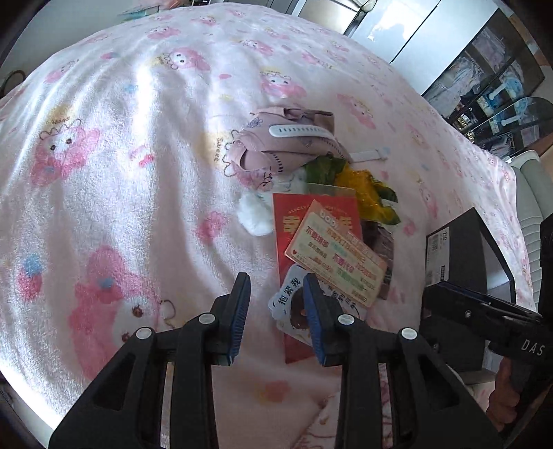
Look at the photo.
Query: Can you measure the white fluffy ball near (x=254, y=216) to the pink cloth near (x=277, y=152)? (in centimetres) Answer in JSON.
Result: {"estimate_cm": 6.3}
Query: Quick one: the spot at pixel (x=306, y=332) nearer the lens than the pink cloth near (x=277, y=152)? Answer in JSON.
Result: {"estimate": true}
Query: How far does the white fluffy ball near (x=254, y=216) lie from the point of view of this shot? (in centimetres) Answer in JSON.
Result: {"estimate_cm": 16.7}
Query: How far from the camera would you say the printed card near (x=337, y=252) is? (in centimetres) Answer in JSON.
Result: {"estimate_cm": 17.2}
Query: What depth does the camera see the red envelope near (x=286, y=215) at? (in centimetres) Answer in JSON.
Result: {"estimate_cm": 16.1}
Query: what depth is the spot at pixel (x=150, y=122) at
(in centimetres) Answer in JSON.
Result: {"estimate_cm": 15.9}
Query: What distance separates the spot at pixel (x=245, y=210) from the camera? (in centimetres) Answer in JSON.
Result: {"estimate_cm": 16.9}
